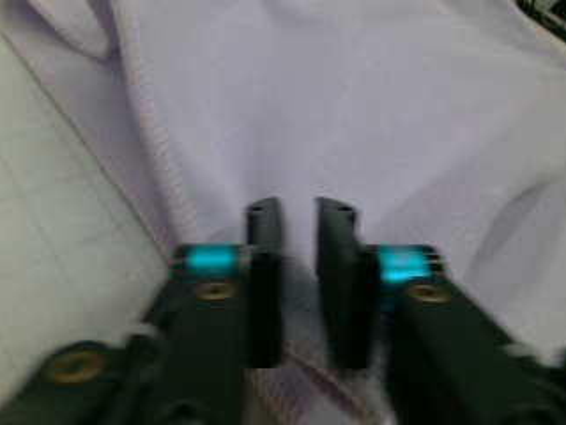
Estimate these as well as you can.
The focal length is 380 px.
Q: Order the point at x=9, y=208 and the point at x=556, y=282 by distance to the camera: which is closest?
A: The point at x=9, y=208 is closer to the camera.
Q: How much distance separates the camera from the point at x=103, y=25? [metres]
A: Around 0.14m.
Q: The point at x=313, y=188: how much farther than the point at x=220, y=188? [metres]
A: by 0.03m
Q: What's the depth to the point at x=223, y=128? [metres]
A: I'd say 0.13m.
